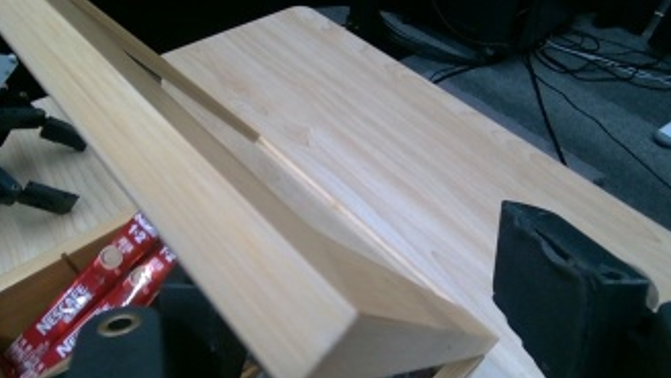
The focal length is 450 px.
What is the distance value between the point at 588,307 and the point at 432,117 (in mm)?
444

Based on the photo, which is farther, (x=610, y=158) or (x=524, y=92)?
(x=524, y=92)

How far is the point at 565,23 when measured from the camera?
191.8 cm

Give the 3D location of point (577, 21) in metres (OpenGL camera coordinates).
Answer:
(1.063, 0.735, -1.945)

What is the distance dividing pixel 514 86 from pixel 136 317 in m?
1.75

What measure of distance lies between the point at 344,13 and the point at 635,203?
1178 millimetres

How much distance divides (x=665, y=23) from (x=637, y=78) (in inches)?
11.23

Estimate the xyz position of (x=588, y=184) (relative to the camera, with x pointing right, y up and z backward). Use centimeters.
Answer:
(24.8, 0.4, -43.1)

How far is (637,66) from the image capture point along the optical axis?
1.72 meters

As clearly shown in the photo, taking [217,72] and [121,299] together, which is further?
[217,72]

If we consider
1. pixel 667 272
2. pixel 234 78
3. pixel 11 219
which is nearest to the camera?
pixel 667 272

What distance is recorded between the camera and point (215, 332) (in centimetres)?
7.2

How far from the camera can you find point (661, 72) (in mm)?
1696

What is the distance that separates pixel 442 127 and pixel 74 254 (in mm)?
363

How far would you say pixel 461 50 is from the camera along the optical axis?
1.67 meters

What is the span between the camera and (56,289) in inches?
11.43

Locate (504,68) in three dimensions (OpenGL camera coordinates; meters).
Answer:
(0.648, 0.463, -1.708)

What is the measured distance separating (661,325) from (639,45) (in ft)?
7.26

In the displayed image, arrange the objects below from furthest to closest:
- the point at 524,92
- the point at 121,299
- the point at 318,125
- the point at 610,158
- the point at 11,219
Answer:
the point at 524,92, the point at 610,158, the point at 318,125, the point at 11,219, the point at 121,299

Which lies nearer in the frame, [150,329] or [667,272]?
[150,329]

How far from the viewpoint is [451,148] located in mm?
462

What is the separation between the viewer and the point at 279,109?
0.50 m

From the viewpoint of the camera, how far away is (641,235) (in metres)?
0.39
